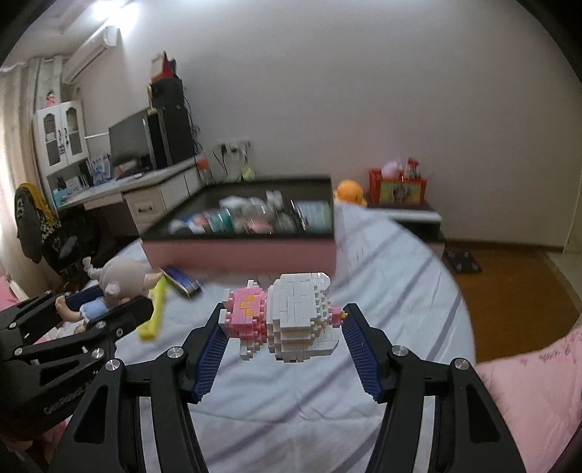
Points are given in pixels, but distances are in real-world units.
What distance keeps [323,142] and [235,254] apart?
1218 millimetres

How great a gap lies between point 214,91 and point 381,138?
1.088m

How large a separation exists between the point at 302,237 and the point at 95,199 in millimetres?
1565

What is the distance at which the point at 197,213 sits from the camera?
1.433ft

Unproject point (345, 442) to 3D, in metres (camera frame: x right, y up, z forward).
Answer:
(0.037, -0.132, 0.099)

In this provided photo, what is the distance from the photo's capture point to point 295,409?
127 mm

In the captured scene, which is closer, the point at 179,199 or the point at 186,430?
the point at 186,430

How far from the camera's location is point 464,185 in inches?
48.77

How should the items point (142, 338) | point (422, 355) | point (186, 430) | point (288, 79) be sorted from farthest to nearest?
point (288, 79), point (142, 338), point (422, 355), point (186, 430)

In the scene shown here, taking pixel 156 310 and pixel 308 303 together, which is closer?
pixel 308 303

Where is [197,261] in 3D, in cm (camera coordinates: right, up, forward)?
(-12.3, -3.2, 28.2)

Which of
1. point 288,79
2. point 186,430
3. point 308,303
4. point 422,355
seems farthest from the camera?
point 288,79

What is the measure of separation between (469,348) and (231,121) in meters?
1.531

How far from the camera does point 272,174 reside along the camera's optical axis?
144.2cm

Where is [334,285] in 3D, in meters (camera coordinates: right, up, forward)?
(0.048, -0.053, 0.243)

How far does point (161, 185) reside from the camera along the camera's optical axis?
1.027m

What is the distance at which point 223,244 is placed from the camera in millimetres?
263

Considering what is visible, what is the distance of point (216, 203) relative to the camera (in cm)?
47.6

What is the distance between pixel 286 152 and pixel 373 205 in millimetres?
618

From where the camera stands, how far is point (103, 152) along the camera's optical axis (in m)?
1.504

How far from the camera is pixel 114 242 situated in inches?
77.05

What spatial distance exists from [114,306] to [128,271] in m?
0.027

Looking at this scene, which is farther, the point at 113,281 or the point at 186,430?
the point at 113,281
